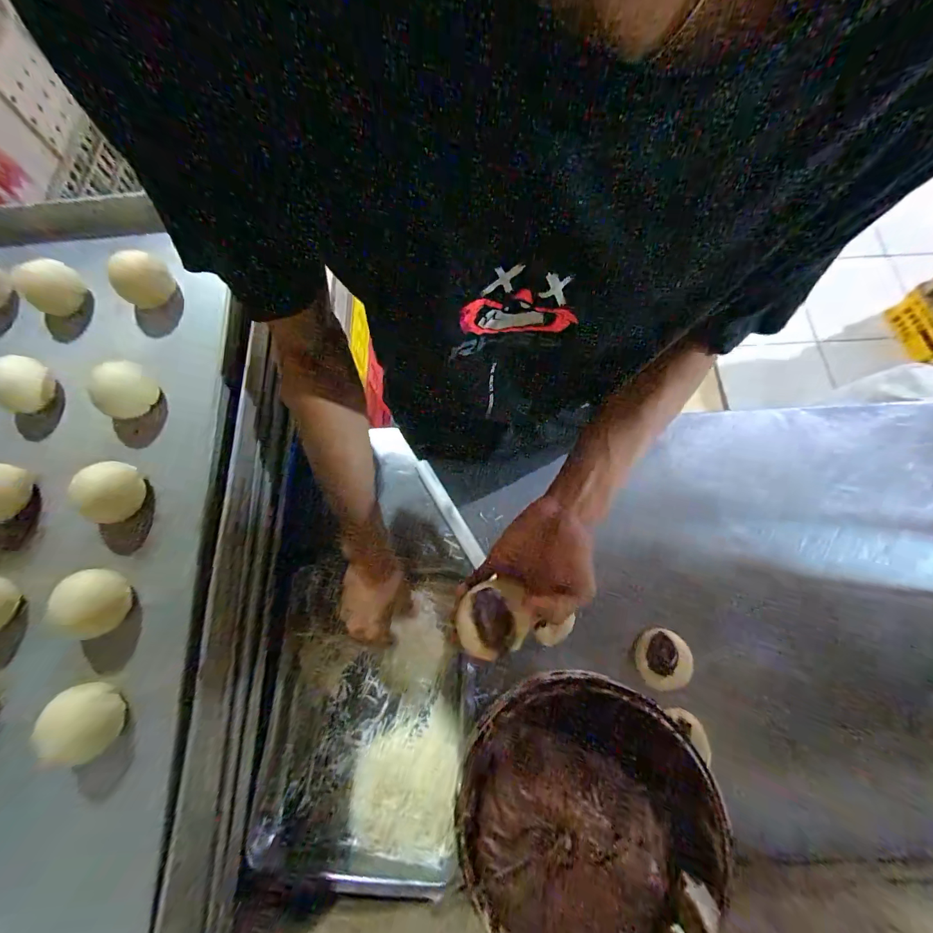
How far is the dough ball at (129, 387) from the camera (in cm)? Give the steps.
Endpoints: (88, 392), (161, 392)
Physical size ≈ 7.1 cm
Size in the image = 161 - 88 = 73 px
Focal length ≈ 400 px
Distance from the camera = focal length × physical size / size in the image = 400 × 7.1 / 73 = 38.9 cm
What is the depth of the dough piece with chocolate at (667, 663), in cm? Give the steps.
Endpoints: (661, 627), (661, 692)
Physical size ≈ 8.3 cm
Size in the image = 692 - 627 = 65 px
Distance from the camera = focal length × physical size / size in the image = 400 × 8.3 / 65 = 51.1 cm
